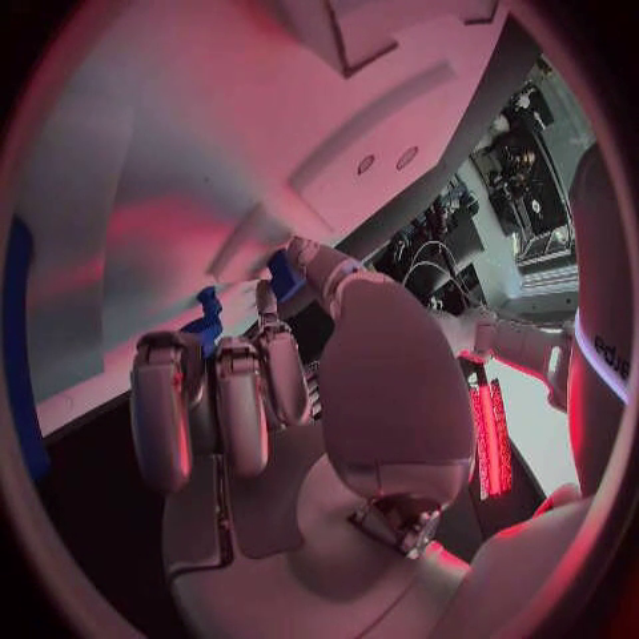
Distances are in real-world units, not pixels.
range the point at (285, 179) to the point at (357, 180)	53 mm
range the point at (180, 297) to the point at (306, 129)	107 mm
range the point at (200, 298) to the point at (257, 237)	59 mm
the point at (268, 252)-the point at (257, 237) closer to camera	The point at (257, 237)
